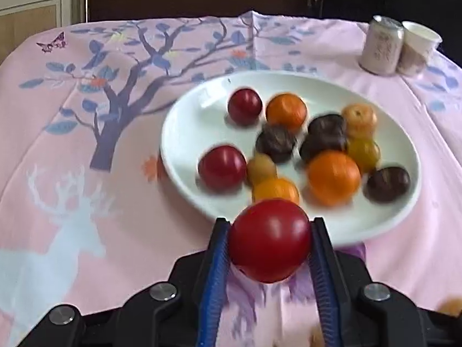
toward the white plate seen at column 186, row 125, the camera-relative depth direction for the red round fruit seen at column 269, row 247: farther
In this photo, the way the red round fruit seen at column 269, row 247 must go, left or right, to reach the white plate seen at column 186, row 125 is left.
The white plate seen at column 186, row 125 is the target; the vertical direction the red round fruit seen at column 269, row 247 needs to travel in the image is up.
